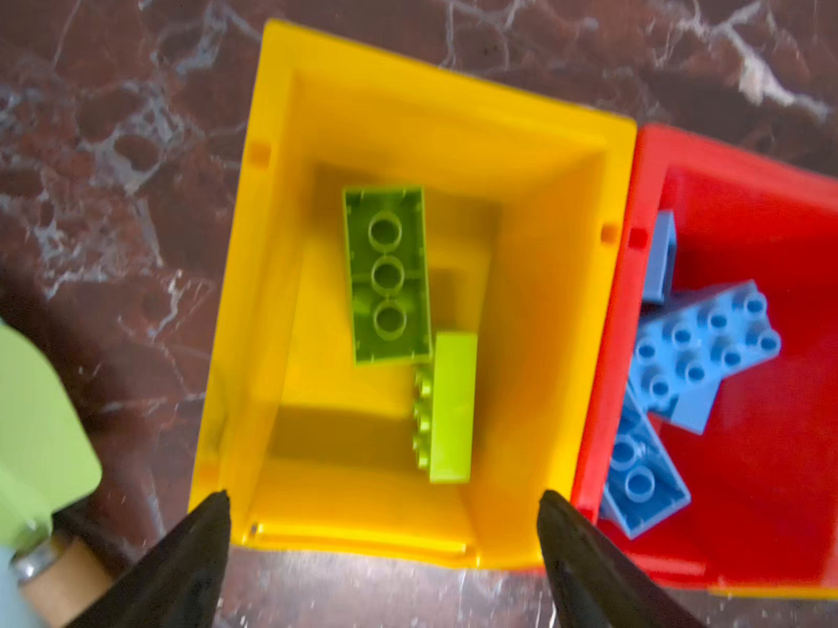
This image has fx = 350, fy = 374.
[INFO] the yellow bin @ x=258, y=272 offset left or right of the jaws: 3.6 cm to the left
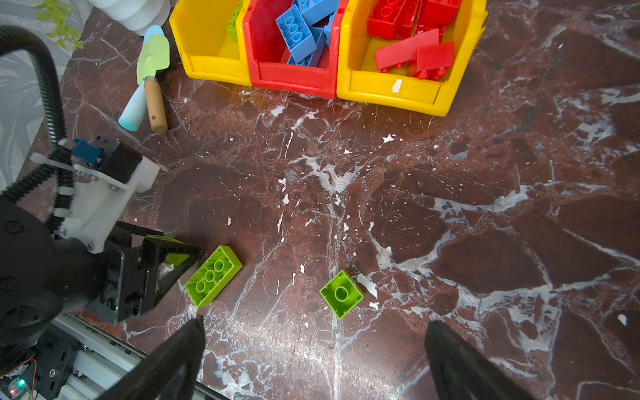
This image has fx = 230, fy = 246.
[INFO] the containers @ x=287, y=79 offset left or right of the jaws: 2.6 cm to the left
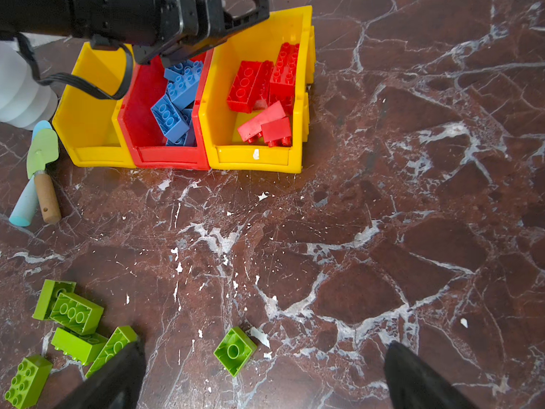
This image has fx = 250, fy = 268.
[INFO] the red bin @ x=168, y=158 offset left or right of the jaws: 12.4 cm to the left
